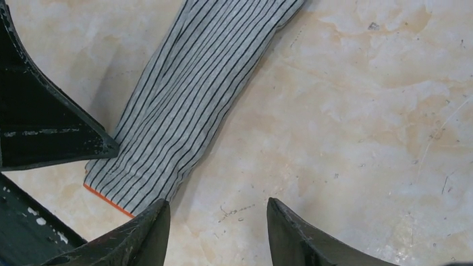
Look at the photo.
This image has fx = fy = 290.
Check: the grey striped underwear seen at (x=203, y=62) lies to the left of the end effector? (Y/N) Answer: Y
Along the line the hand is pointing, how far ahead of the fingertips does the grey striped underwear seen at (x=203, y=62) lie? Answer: roughly 13.4 centimetres
